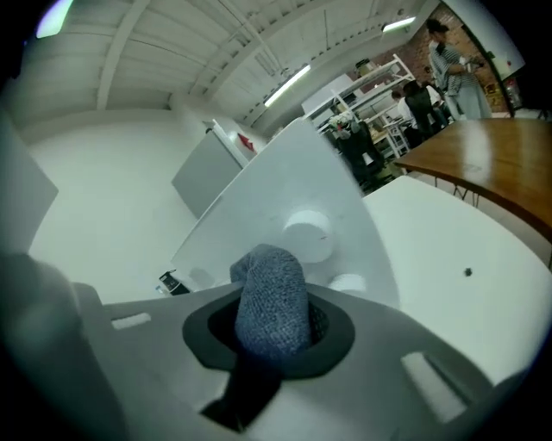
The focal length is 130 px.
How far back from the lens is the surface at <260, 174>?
106 millimetres.
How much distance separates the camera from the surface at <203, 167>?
721 millimetres.
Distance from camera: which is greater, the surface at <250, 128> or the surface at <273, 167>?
The surface at <250, 128>.
